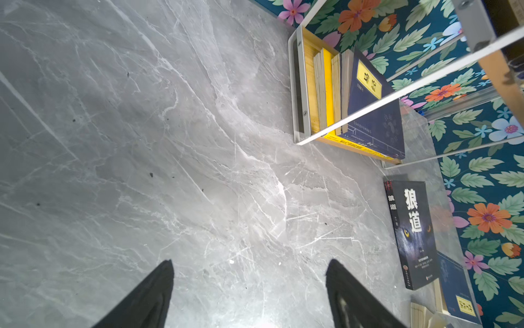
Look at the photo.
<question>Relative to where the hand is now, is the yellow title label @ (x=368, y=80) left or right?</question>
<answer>right</answer>
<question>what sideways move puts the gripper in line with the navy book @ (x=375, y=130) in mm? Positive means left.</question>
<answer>-216</answer>
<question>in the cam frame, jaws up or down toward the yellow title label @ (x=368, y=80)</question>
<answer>up</answer>
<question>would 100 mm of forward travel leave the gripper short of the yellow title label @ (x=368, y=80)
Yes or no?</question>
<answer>yes</answer>
